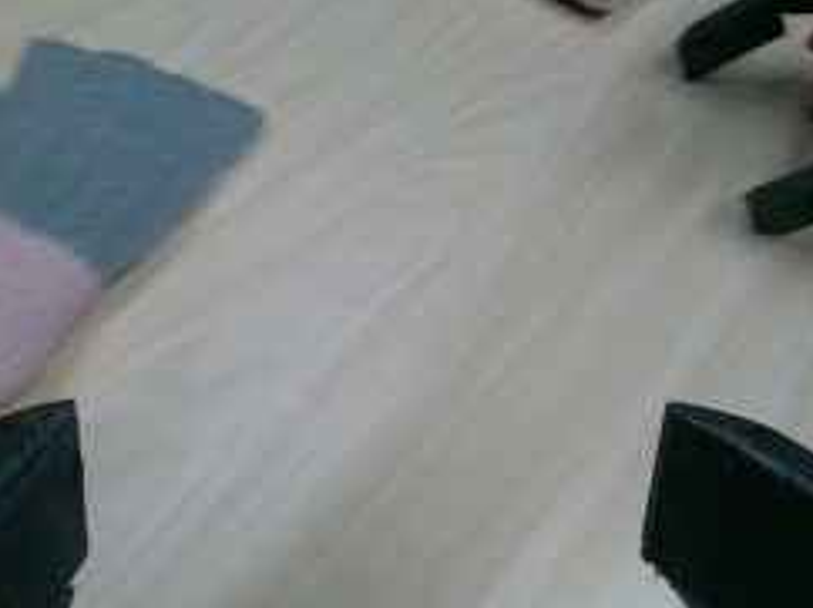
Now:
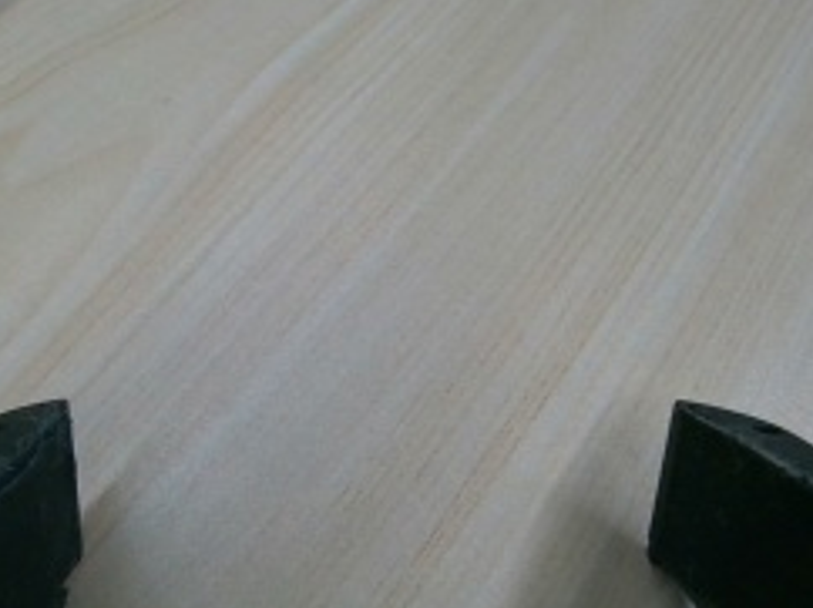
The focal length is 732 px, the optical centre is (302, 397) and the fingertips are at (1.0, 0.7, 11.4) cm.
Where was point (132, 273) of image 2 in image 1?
[272, 456]
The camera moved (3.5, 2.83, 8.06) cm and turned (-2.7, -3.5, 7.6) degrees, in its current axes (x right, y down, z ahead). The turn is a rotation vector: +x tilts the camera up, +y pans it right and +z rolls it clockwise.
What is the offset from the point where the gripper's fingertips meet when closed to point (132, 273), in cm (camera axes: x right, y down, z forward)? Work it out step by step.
Match in image 1: (272, 456)
Lens distortion: small
With the camera's turn undone = (272, 456) rotated by (2.7, 3.5, -7.6) degrees = (322, 422)
Shift in x = 322 - 132 = 190 px
Pixels from centre = 322 - 302 = 20 px
Depth = (focal length · move right - pixels from centre · move ahead) / shift = (732 · 3.5 - 20 · 8.06) / 190 = (2562 - 161.2) / 190 = 2400.8 / 190 = 12.6 cm
Right of the camera = (x - centre x) · depth / focal length = (132 - 302) · 12.6 / 732 = -2.9 cm
Down from the camera = (y - centre y) · depth / focal length = (273 - 397) · 12.6 / 732 = -2.1 cm
From the fingertips = (right, down, depth) - fingertips = (-2.9, -2.1, 12.6) - (1.0, 0.7, 11.4) = (-3.9, -2.8, 1.2) cm
Between the fingers? no
